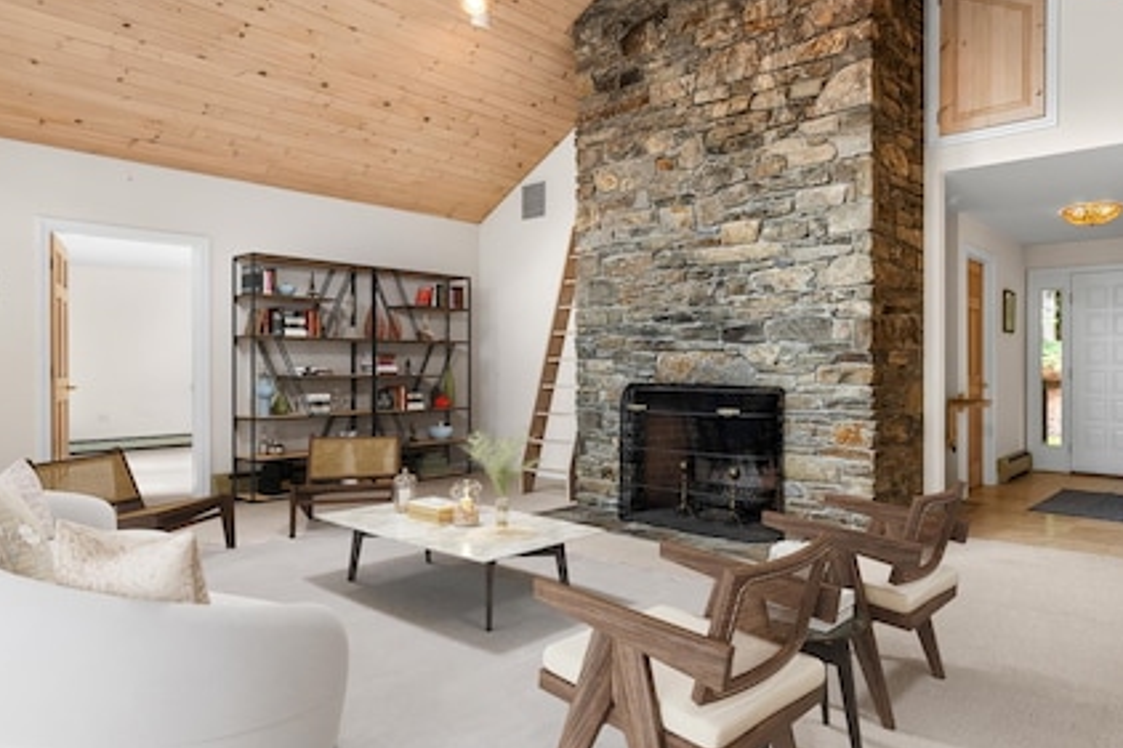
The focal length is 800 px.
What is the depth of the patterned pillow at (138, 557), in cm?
180.6
